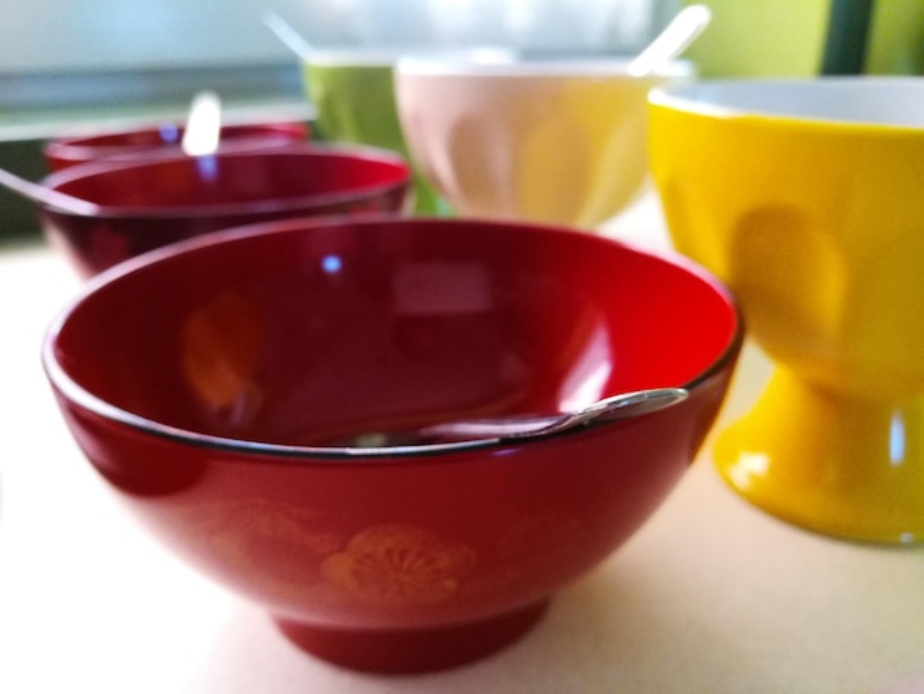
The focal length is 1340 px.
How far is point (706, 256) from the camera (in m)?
0.266
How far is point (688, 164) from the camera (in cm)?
25.3
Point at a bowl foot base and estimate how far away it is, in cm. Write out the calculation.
Position in the image: (412, 643)
Opposite edges: (294, 643), (539, 619)
Apparent size = √((539 − 294)² + (643 − 619)²) = 246 px
Physical size ≈ 4.2 cm
Depth = focal length × physical size ÷ apparent size = 1340 × 4.2 ÷ 246 = 22.9 cm
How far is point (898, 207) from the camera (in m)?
0.226
